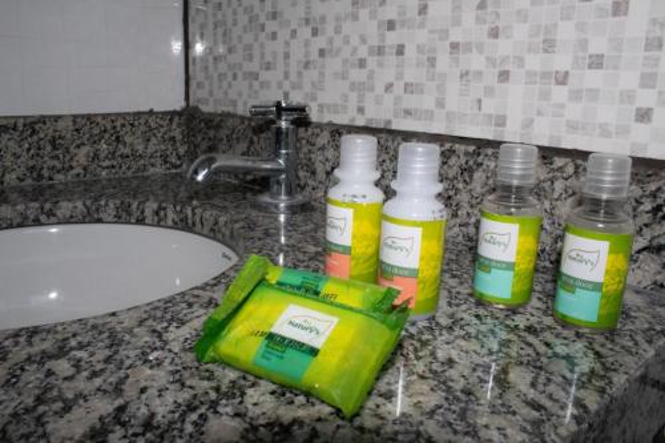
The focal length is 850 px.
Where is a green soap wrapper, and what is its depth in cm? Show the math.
Position in the image: (306, 330)
Edge pixels: (210, 317), (394, 346)
Size in the image = sqrt((394 - 210)^2 + (346 - 317)^2) = 186 px
Actual size: about 7.6 cm
Distance = focal length * actual size / size in the image = 850 * 7.6 / 186 = 34.7 cm
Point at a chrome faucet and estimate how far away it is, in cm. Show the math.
Position in the image: (269, 166)
Edge pixels: (197, 181), (306, 116)
Size in the image = sqrt((306 - 197)^2 + (181 - 116)^2) = 127 px
Actual size: about 8.8 cm
Distance = focal length * actual size / size in the image = 850 * 8.8 / 127 = 58.9 cm
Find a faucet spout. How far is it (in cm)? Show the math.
Position in the image: (233, 166)
Edge pixels: (189, 168), (285, 165)
Size in the image = sqrt((285 - 189)^2 + (168 - 165)^2) = 96 px
Actual size: about 6.4 cm
Distance = focal length * actual size / size in the image = 850 * 6.4 / 96 = 56.7 cm
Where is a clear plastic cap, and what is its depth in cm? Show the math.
Position in the image: (418, 168)
Edge pixels: (418, 190), (419, 144)
Size in the image = sqrt((419 - 418)^2 + (190 - 144)^2) = 46 px
Actual size: about 2.1 cm
Distance = focal length * actual size / size in the image = 850 * 2.1 / 46 = 38.8 cm
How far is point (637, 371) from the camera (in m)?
0.362
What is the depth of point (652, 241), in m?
0.426
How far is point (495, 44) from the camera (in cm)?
47.6
